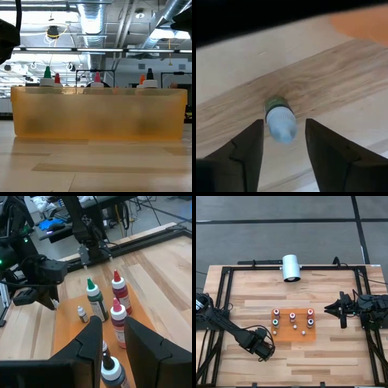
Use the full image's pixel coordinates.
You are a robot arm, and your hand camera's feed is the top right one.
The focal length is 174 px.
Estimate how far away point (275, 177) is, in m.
0.15
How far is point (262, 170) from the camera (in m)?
0.15
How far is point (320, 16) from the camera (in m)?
0.12
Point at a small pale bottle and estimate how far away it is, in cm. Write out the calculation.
Position in the image: (280, 117)
Endpoints: (267, 125), (294, 114)
Apparent size = sqrt((294 - 267)^2 + (125 - 114)^2) = 29 px
True size: about 1.7 cm
Distance from the camera = focal length * true size / apparent size = 174 * 1.7 / 29 = 10.2 cm
